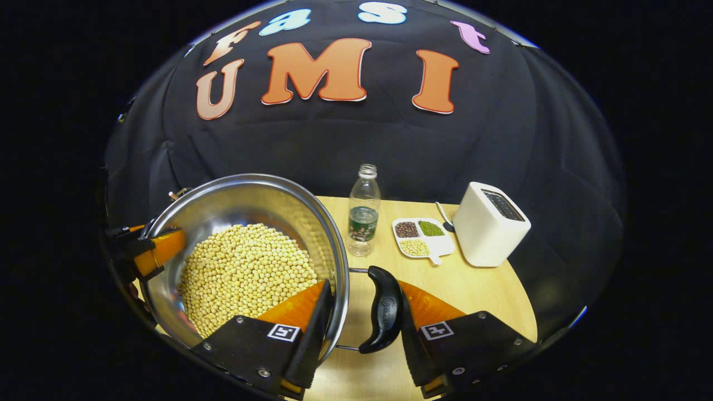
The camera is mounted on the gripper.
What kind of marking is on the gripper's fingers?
Black and white square markers
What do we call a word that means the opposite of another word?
A word with the opposite meaning is called an antonym.
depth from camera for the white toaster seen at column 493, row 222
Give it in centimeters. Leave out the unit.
31.3
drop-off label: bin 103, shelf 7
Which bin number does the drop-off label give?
The label gives bin 103.
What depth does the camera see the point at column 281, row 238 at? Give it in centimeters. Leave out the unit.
22.2
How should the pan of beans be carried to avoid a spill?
Keep it level and move slowly
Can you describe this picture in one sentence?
A gripper holds the black handle of a metal pan full of pale yellow beans above a wooden table with a bottle, a divided dish and a white boxy device, in front of a dark curtain with colorful letters.
